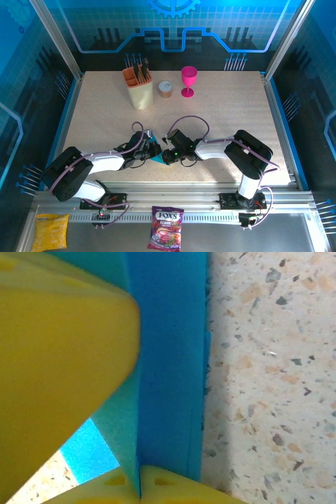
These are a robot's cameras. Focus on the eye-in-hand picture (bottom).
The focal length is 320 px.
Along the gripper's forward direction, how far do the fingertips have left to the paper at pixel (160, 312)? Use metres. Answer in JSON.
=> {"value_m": 0.018}
